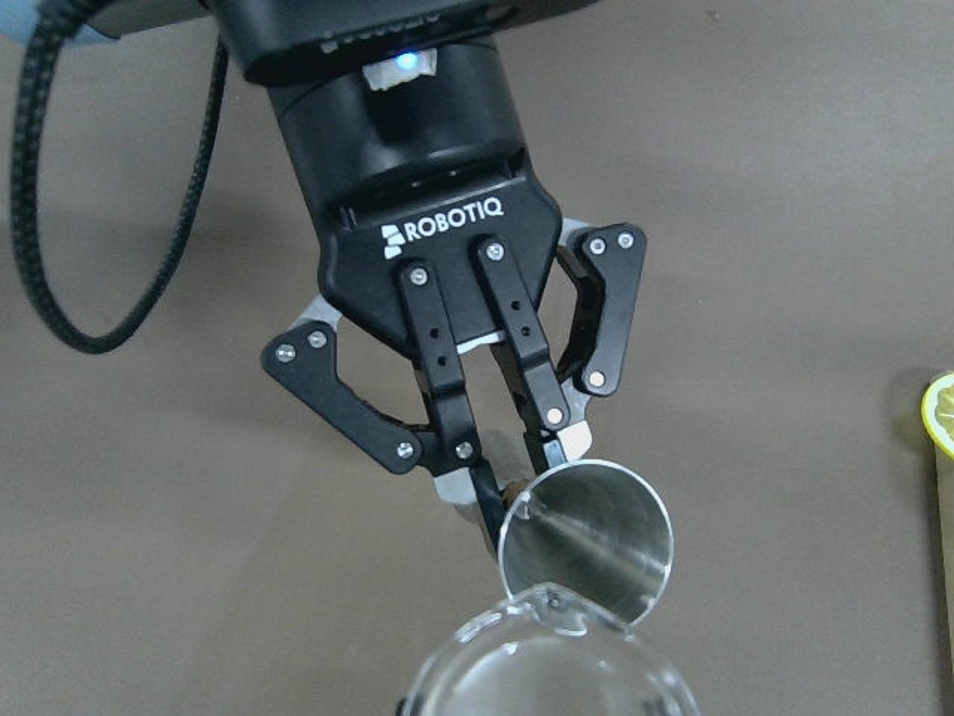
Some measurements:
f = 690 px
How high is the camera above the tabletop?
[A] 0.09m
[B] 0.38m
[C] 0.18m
B

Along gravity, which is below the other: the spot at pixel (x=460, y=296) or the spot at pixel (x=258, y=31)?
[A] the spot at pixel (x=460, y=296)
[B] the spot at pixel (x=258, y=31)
A

